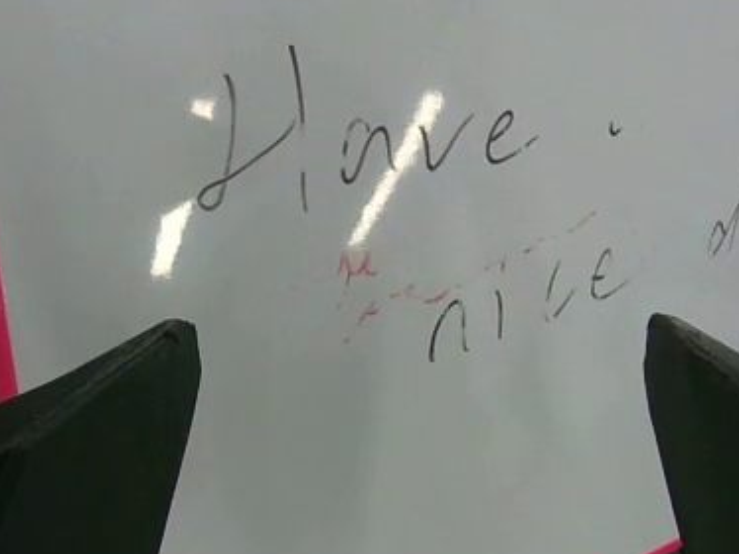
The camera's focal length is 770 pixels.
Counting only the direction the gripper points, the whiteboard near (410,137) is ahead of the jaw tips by 9.6 centimeters.
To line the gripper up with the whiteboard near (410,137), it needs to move 0.3 centimeters to the left.
